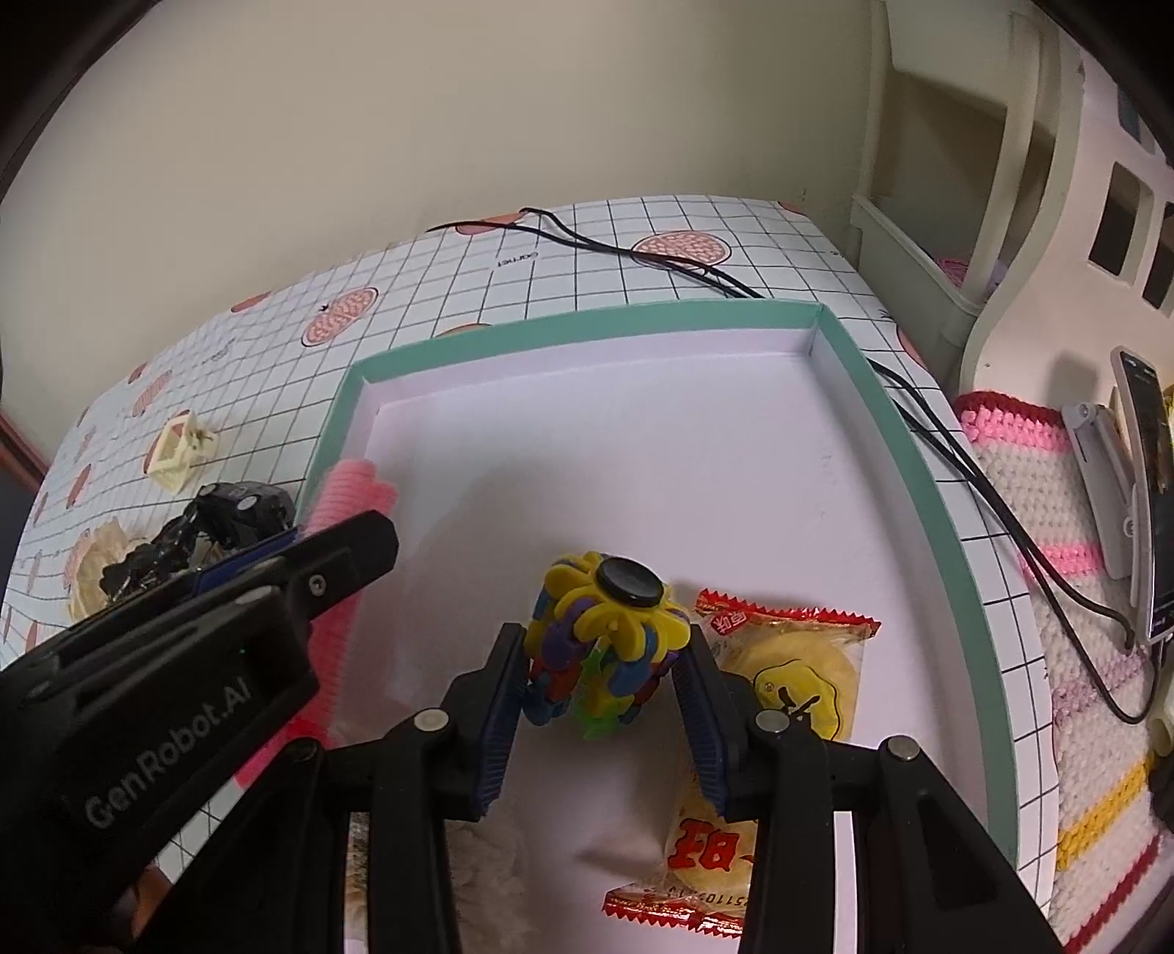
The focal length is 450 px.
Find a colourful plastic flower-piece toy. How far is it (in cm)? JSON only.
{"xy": [605, 630], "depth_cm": 9.6}
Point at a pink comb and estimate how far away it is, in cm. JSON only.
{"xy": [348, 492], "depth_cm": 11.9}
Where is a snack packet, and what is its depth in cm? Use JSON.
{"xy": [800, 657], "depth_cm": 10.2}
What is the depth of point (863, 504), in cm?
15.1
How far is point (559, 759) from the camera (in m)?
0.120
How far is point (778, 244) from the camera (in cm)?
26.0
